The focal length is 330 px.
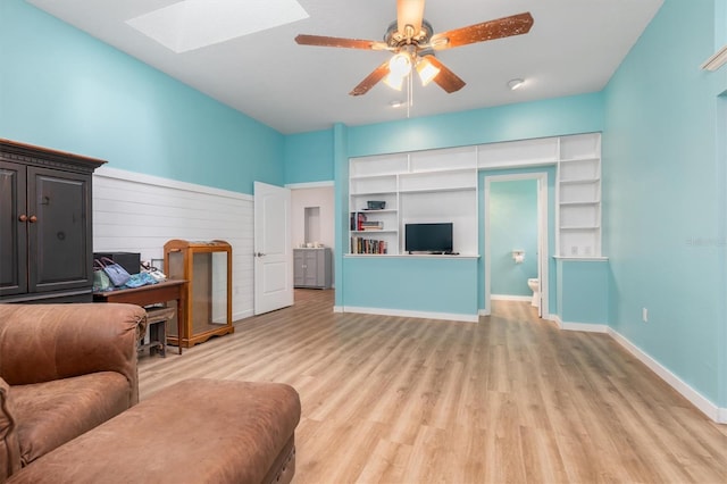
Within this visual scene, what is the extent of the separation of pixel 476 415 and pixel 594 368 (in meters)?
1.53

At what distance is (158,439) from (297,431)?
1.06 meters

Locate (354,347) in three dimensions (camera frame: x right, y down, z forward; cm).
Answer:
(-9, 112, 348)

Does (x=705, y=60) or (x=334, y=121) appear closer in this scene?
(x=705, y=60)

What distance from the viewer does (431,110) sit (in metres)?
4.78

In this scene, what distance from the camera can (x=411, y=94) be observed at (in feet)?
13.9

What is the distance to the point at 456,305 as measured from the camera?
4.73 meters

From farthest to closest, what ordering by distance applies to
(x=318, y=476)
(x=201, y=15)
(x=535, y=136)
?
1. (x=535, y=136)
2. (x=201, y=15)
3. (x=318, y=476)

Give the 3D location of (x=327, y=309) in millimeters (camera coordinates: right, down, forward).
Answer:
(-607, 1147, 5531)

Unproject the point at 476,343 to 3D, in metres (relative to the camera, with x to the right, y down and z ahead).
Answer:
(1.25, 1.13, 3.61)

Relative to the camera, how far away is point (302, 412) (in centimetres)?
212

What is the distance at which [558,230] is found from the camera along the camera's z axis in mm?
4473

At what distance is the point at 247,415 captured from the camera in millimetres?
1173

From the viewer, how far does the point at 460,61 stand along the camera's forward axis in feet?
11.4

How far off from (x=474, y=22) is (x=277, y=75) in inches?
84.8

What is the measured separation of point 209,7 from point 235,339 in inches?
129

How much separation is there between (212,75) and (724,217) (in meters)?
4.66

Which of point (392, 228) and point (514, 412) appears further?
point (392, 228)

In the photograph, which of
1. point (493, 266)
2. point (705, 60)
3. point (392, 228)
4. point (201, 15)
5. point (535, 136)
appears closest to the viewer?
point (705, 60)

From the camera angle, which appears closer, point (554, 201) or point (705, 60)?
point (705, 60)

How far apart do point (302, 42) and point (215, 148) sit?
104 inches

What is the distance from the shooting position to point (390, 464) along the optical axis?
1.62 metres

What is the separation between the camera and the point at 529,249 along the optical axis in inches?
235
